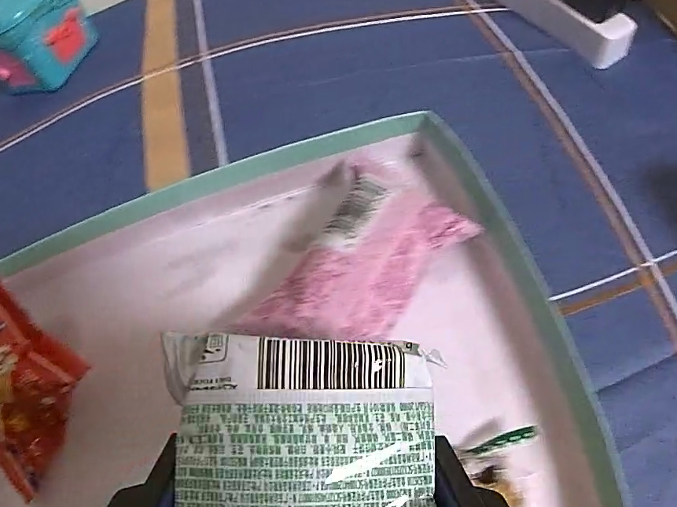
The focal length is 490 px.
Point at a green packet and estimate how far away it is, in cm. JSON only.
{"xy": [307, 470], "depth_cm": 9.5}
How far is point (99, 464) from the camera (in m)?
0.204
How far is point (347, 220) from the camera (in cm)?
18.8
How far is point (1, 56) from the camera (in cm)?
28.3
